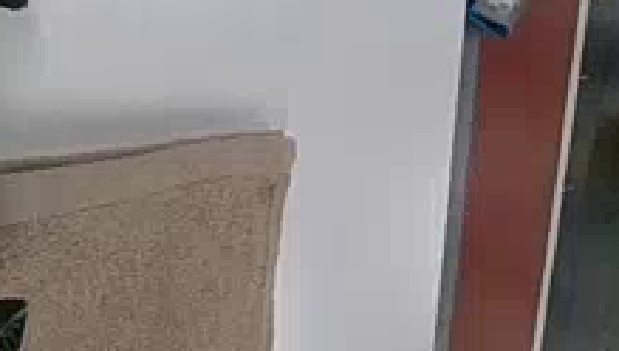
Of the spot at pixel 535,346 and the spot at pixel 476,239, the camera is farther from the spot at pixel 535,346.
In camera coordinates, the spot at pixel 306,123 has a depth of 0.31 m.
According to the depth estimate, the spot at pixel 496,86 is 2.26 m from the camera.
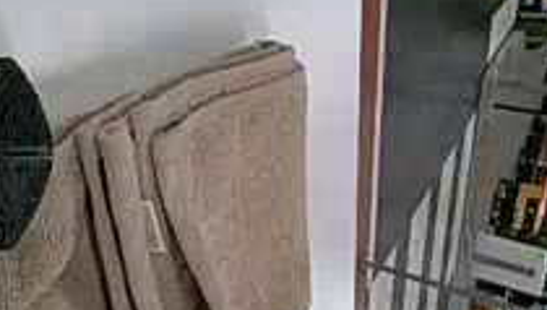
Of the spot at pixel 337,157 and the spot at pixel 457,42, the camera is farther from the spot at pixel 457,42.
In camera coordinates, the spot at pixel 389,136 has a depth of 3.77 m.
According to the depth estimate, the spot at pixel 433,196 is 5.43 m from the camera.
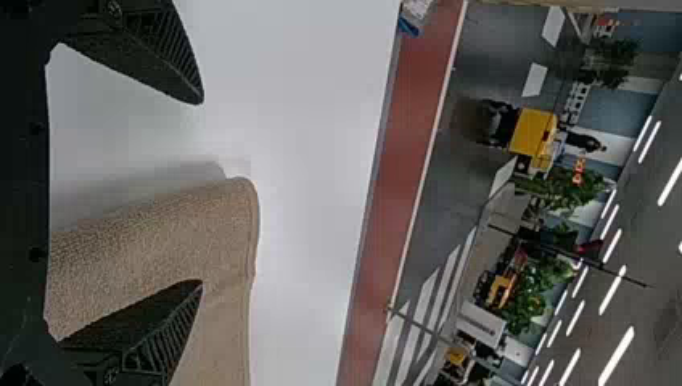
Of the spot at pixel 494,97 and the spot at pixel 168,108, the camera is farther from the spot at pixel 494,97.
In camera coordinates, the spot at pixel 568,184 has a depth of 8.02 m.
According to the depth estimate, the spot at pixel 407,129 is 2.58 m from the camera.
